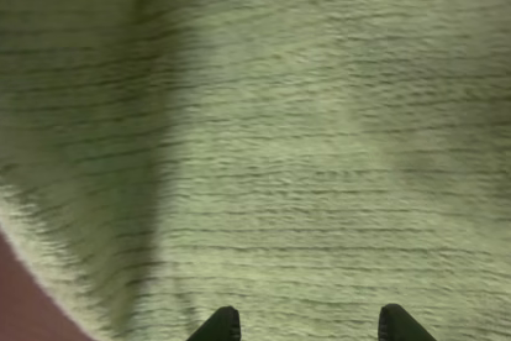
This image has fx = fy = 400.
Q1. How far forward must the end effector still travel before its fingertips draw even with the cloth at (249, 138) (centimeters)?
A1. 8.1 centimeters

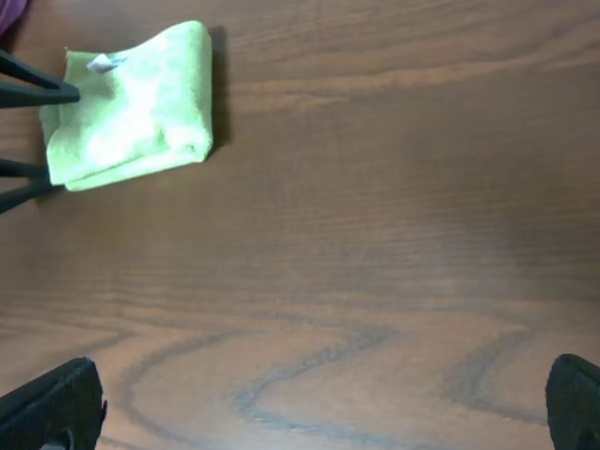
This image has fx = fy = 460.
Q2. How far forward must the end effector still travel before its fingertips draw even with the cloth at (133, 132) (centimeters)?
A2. 28.2 centimeters

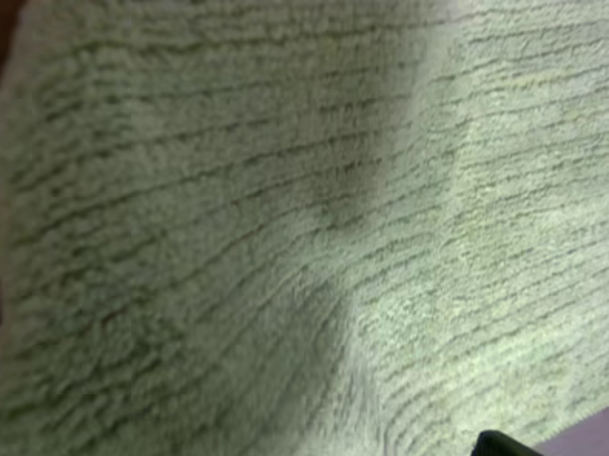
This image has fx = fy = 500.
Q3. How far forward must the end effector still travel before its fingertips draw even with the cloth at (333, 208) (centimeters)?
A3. 5.9 centimeters

